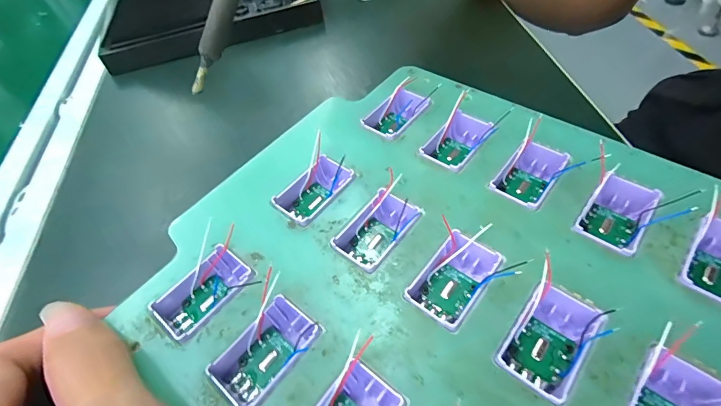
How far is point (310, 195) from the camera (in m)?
0.150
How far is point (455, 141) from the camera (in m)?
0.161
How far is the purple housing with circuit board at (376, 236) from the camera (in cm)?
14.1
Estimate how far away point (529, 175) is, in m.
0.145
